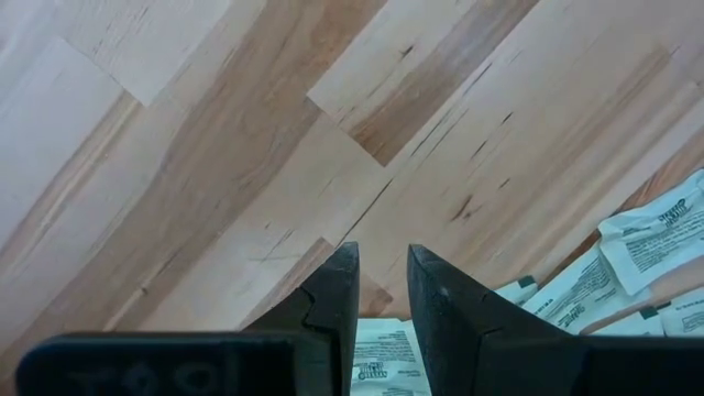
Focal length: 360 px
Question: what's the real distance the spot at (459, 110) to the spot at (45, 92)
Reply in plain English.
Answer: Roughly 16.6 centimeters in a straight line.

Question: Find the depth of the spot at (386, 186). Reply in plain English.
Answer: That's 15.0 centimeters.

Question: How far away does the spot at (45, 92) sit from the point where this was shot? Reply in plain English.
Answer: I'd estimate 14.0 centimeters.

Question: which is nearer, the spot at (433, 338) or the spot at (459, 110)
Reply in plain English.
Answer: The spot at (433, 338), by the look of it.

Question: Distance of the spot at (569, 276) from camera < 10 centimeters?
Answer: nope

